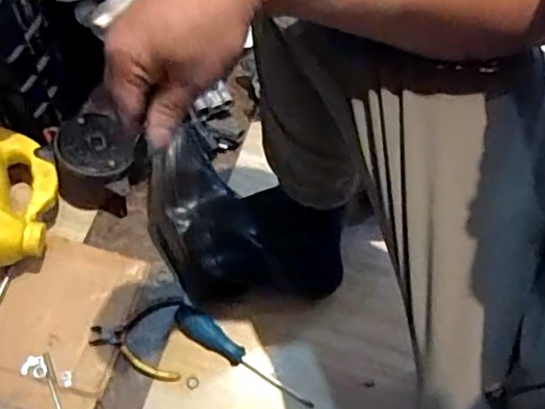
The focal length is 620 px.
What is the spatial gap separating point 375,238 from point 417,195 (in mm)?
415

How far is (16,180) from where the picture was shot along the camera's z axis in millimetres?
849

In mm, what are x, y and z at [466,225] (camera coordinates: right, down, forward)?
(134, 14, 424)

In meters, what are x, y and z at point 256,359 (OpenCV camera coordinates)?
(-0.019, 0.192, 0.767)

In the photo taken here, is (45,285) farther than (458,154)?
Yes

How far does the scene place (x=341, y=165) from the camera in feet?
1.952

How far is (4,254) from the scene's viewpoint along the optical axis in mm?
717

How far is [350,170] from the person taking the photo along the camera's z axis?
600mm

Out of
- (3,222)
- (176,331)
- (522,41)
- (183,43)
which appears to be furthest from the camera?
(176,331)

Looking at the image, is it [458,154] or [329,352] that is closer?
[458,154]

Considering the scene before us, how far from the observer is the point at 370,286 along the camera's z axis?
819mm

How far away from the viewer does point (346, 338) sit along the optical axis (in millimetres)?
788

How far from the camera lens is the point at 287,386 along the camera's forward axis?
2.476 ft

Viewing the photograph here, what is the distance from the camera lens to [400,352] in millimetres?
776

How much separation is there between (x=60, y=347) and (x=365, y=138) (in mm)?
487

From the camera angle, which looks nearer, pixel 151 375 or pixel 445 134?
pixel 445 134

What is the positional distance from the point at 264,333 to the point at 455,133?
0.433m

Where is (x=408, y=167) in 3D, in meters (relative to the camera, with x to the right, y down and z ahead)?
(0.097, -0.026, 0.437)

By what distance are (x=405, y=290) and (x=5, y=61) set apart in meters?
0.530

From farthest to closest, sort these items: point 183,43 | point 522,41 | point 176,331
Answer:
point 176,331, point 522,41, point 183,43

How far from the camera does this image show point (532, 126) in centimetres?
44.5

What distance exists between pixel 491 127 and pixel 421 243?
0.098m

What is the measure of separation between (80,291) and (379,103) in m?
0.490
